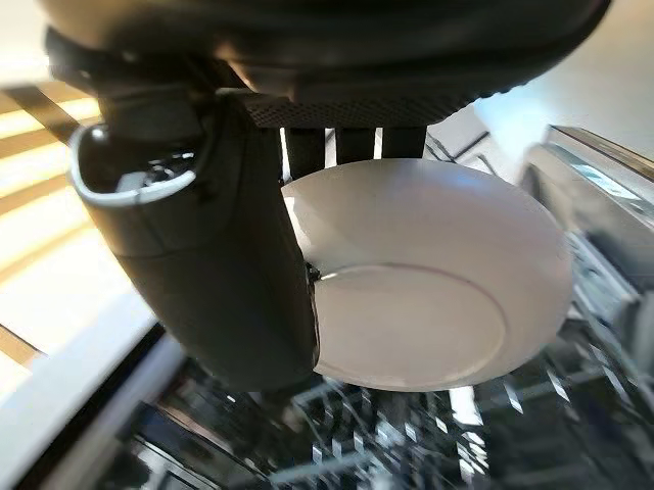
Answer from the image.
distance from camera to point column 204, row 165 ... 46 millimetres
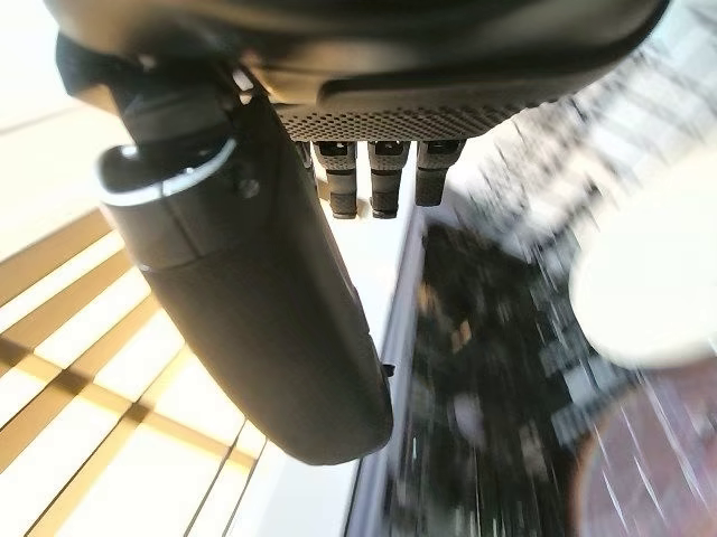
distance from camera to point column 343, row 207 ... 161 millimetres
